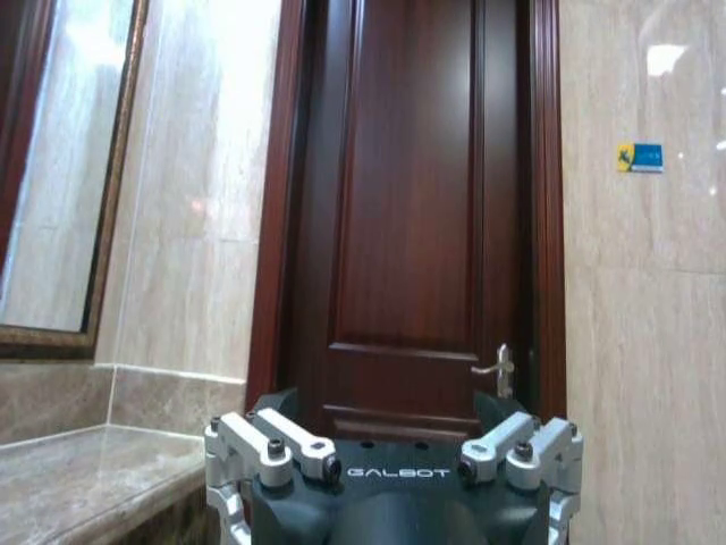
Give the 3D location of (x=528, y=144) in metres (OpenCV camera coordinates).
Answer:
(0.470, -0.291, 1.081)

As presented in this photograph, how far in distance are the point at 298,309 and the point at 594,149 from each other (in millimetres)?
916

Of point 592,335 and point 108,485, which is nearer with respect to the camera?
point 108,485

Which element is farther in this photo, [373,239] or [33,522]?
[373,239]

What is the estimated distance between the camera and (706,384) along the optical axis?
92.4cm

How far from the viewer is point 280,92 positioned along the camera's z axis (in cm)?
110.1

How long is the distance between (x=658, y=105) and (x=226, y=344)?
1.321m

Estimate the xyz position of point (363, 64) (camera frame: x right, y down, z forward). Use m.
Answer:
(-0.018, -0.525, 1.210)

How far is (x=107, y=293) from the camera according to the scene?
3.297 feet

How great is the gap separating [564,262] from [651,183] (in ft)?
1.000

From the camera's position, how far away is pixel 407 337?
3.521 feet

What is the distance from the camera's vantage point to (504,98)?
116.9 cm

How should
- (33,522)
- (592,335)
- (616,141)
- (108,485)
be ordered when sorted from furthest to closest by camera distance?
1. (616,141)
2. (592,335)
3. (108,485)
4. (33,522)

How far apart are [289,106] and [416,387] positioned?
2.374ft

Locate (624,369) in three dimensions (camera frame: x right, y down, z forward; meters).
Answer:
(0.657, 0.180, 0.937)

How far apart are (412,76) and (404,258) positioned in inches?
18.01

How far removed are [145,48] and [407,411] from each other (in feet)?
3.916

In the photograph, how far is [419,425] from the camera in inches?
40.74

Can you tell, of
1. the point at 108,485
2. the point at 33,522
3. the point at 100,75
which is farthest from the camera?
the point at 100,75

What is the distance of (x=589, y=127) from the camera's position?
1041 millimetres

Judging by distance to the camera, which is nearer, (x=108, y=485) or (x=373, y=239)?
(x=108, y=485)

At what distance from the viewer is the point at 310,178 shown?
3.785ft

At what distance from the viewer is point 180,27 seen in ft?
3.907
